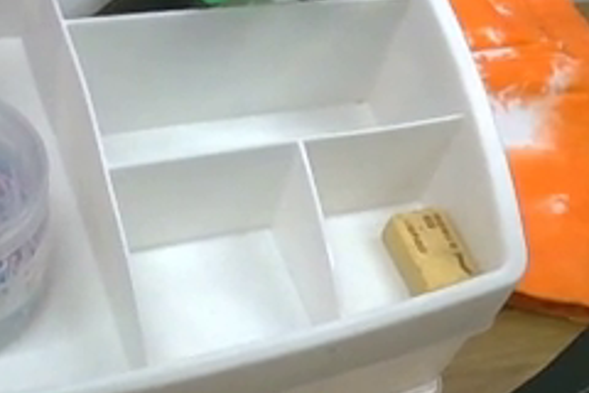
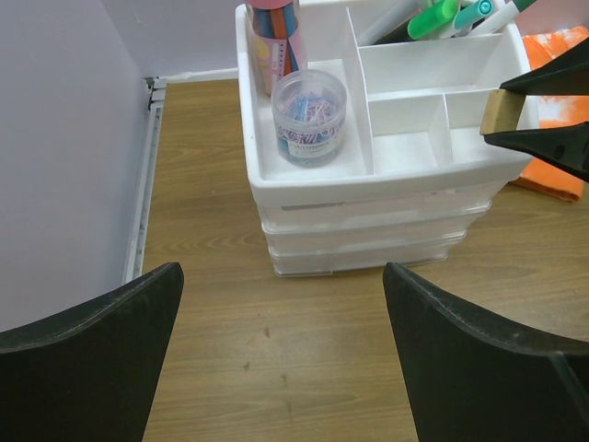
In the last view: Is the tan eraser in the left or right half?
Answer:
right
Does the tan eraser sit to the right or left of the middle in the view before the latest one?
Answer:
right
